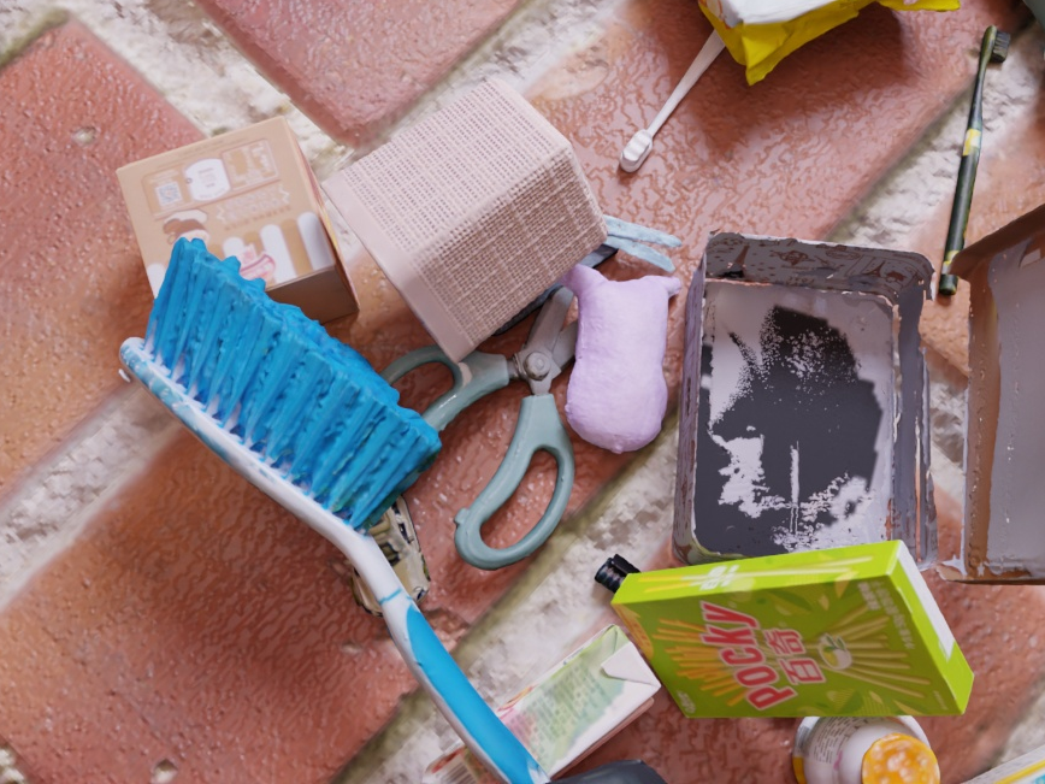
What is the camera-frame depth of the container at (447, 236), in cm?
57.6
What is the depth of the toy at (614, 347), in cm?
62.1
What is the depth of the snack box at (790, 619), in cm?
53.1
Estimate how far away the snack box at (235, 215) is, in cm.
61.1
